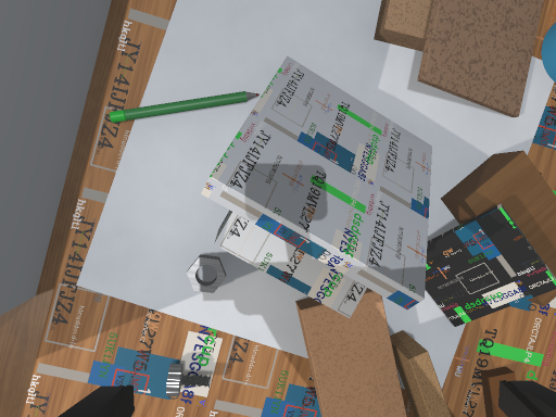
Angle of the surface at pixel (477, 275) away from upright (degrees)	55°
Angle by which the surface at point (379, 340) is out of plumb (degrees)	90°
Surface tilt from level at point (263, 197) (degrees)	44°
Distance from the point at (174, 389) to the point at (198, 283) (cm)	9.8 cm
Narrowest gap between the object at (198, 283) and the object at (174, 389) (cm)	7.3 cm
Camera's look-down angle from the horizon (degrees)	83°
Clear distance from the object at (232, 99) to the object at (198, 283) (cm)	13.6 cm
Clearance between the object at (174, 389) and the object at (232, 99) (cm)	23.3 cm
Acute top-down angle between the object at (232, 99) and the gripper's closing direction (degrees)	9°
